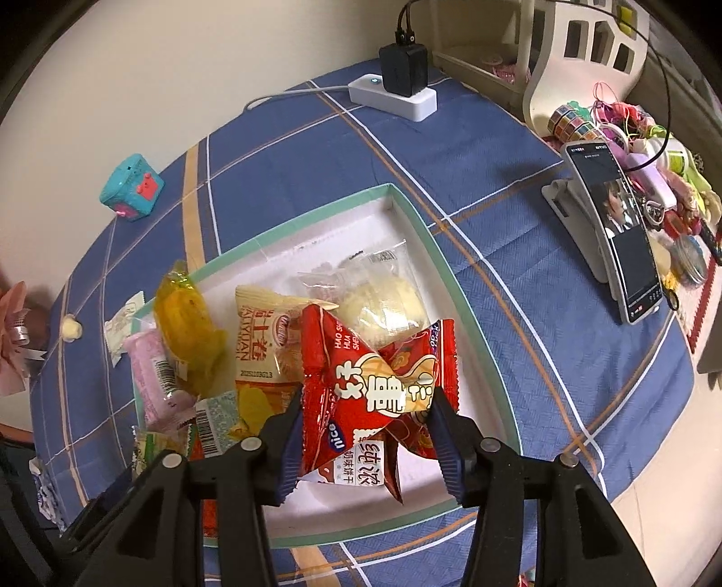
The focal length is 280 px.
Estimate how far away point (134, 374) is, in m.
0.174
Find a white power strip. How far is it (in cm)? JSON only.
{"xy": [367, 90], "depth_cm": 26.2}
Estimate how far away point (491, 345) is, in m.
0.182
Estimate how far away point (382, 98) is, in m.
0.260
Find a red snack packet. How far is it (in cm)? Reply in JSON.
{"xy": [354, 394], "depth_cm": 9.5}
